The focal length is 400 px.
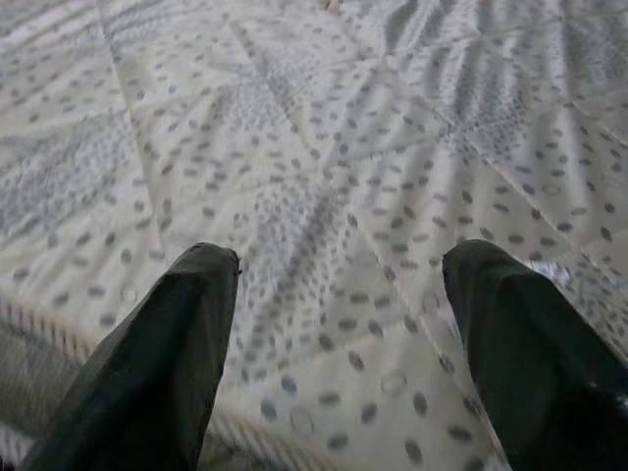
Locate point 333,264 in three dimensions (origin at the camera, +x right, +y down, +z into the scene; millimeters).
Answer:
(9, 15, 195)

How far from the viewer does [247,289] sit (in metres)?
0.186

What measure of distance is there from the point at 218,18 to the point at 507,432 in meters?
0.372

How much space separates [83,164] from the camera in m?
0.234

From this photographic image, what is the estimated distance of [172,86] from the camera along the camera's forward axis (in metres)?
0.282

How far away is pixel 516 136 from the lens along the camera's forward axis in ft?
0.841

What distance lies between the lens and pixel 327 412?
0.509ft

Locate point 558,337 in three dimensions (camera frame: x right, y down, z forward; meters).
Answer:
(0.038, 0.016, 0.062)

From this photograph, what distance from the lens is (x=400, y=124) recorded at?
10.27 inches

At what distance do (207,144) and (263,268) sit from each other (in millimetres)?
98

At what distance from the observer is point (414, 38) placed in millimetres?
330

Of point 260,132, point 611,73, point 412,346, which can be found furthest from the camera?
point 611,73

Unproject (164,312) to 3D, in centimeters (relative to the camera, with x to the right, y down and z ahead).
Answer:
(-2.5, 1.3, 6.6)

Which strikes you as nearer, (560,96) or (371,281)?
(371,281)

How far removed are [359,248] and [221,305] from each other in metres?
0.122

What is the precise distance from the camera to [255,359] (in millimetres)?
167

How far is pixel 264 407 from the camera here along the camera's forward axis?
0.156m

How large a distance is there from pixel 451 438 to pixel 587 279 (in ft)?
0.349

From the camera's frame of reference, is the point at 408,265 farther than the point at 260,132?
No

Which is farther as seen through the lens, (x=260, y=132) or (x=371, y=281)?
(x=260, y=132)

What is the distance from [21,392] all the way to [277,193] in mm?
148

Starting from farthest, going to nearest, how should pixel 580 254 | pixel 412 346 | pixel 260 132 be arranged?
pixel 260 132 → pixel 580 254 → pixel 412 346

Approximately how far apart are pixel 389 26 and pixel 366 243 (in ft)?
0.764
